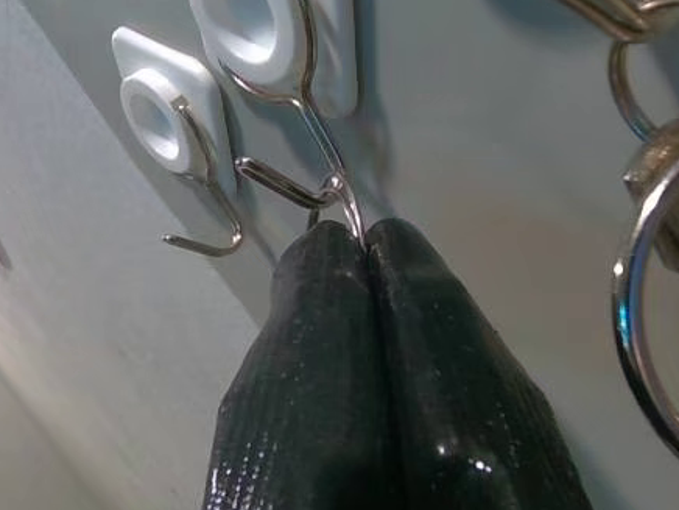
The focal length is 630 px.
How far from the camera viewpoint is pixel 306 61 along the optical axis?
10.9 centimetres

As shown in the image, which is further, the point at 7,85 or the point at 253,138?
the point at 7,85

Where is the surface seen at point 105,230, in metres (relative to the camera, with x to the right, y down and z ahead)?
(-0.113, -0.012, 0.301)

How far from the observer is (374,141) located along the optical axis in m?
0.119

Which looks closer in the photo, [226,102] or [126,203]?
[226,102]

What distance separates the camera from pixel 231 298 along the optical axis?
8.98 inches

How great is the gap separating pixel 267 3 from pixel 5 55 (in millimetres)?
216

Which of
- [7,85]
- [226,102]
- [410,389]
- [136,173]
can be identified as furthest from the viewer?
[7,85]

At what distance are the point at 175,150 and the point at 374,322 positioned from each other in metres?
0.115

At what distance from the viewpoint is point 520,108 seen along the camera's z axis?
0.090 meters

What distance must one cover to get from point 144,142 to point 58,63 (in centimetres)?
7.2

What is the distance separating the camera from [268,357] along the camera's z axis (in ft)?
0.219

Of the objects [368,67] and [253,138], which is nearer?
[368,67]

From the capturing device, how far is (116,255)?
12.20 inches

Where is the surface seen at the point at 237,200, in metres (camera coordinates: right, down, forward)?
(-0.029, -0.015, 0.176)

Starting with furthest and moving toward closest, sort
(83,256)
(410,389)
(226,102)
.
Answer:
1. (83,256)
2. (226,102)
3. (410,389)

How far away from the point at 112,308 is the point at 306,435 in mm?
358

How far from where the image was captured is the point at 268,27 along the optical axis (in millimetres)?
113

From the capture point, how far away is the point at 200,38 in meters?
0.141

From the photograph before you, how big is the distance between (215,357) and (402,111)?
7.77 inches

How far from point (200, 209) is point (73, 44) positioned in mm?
67

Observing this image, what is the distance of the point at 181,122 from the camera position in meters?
0.154

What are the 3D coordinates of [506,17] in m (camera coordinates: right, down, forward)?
(0.022, -0.031, 0.083)
